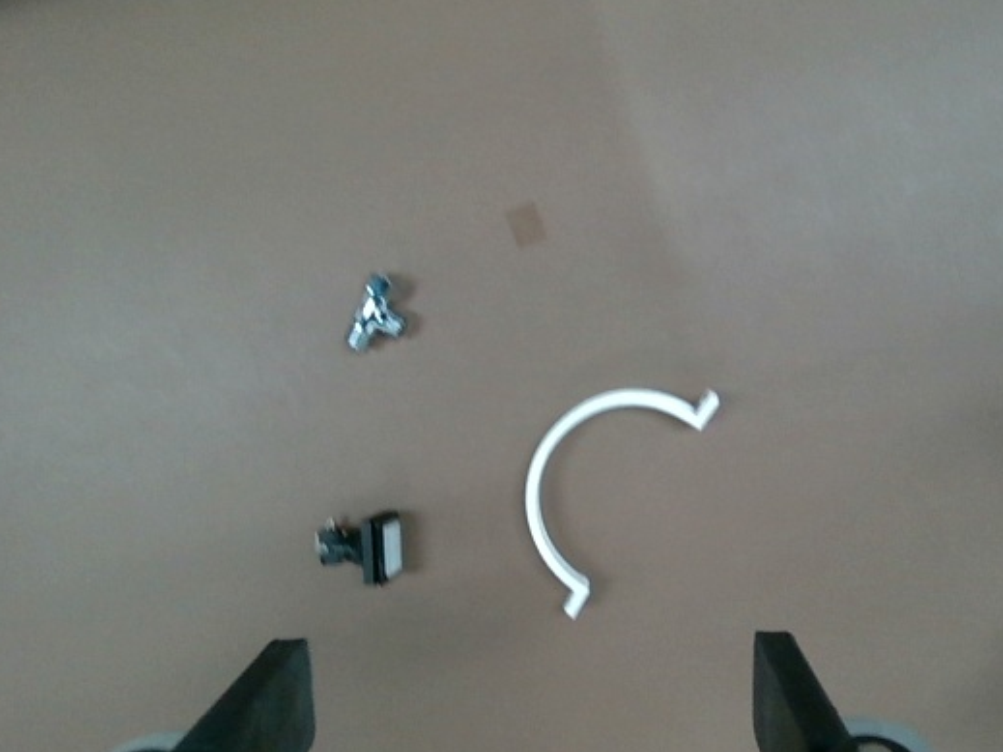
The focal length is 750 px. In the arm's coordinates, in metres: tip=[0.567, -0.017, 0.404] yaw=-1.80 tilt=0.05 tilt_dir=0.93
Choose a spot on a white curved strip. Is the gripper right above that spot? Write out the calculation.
White curved strip: at (648, 399)
Going straight down, the gripper lands at: (597, 413)
Gap right in the image ≈ 0.038 m
Gap up in the image ≈ 0.011 m
Image right, in the arm's axes = (cos(yaw), sin(yaw)) = (cos(-1.80), sin(-1.80)) = (-0.227, -0.974)
Image up, in the arm's axes = (-sin(yaw), cos(yaw)) = (0.974, -0.227)
Move = gap right × image right + gap up × image up = 0.038 × (-0.227, -0.974) + 0.011 × (0.974, -0.227) = (0.002, -0.040) m
New position = tip + move = (0.567, -0.017) + (0.002, -0.040) = (0.569, -0.057) m
Length of the move = √(0.002² + (-0.040)²) = 0.040 m
Lined up (within 0.02 m)? 0.040 ≥ 0.02, so no
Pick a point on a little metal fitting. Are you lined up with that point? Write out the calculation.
Little metal fitting: at (373, 319)
Going straight down, the gripper lands at: (597, 413)
Gap right in the image ≈ -0.165 m
Gap up in the image ≈ 0.074 m
Image right, in the arm's axes = (cos(yaw), sin(yaw)) = (cos(-1.80), sin(-1.80)) = (-0.227, -0.974)
Image up, in the arm's axes = (-sin(yaw), cos(yaw)) = (0.974, -0.227)
Move = gap right × image right + gap up × image up = -0.165 × (-0.227, -0.974) + 0.074 × (0.974, -0.227) = (0.110, 0.144) m
New position = tip + move = (0.567, -0.017) + (0.110, 0.144) = (0.677, 0.127) m
Length of the move = √(0.110² + 0.144²) = 0.181 m
Lined up (within 0.02 m)? 0.181 ≥ 0.02, so no
